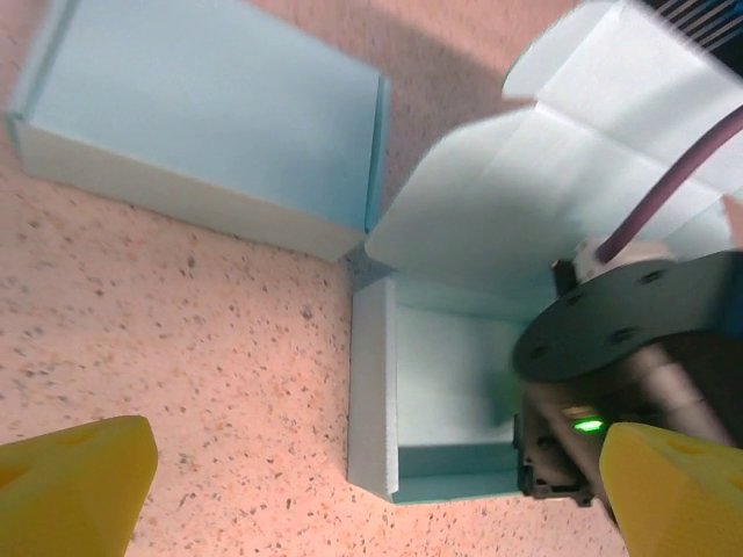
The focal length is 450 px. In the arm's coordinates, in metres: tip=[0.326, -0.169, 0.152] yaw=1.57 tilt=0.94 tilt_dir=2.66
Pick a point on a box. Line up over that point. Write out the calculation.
Box: pixel (202, 113)
Spot straight below the gripper: (215, 434)
Error right in the image ~ -0.031 m
Error up in the image ~ 0.133 m
Image right, in the arm's axes = (cos(yaw), sin(yaw)) = (cos(1.57), sin(1.57)) = (0.001, 1.000)
Image up, in the arm's axes = (-sin(yaw), cos(yaw)) = (-1.000, 0.001)
Move = error right * image right + error up * image up = -0.031 * (0.001, 1.000) + 0.133 * (-1.000, 0.001) = (-0.133, -0.031) m
Target = tip + move = (0.326, -0.169) + (-0.133, -0.031) = (0.193, -0.200) m
Distance to move = sqrt((-0.133)**2 + (-0.031)**2) = 0.137 m
Lined up to begin with (within 0.02 m)? 0.137 >= 0.02, so no
